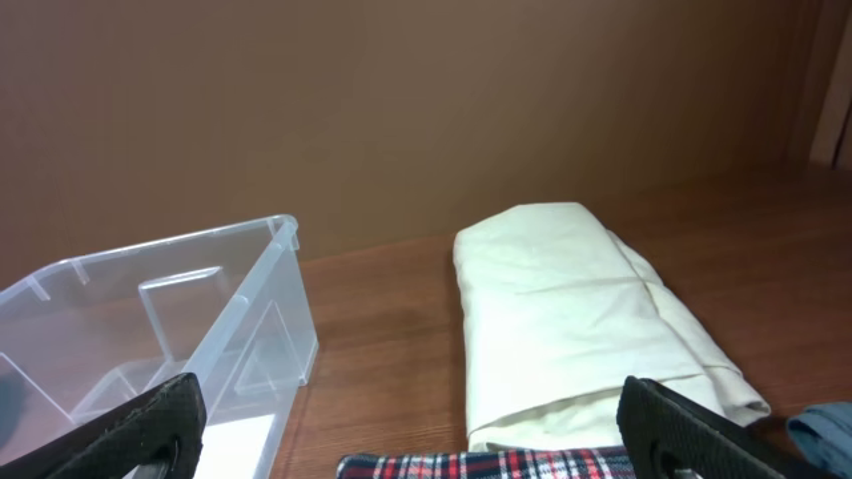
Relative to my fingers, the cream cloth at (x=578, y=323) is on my right.
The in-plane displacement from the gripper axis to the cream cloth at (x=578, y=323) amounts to 11.9 centimetres right and 12.7 centimetres down.
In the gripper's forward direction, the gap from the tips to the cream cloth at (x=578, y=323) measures 20.3 centimetres.
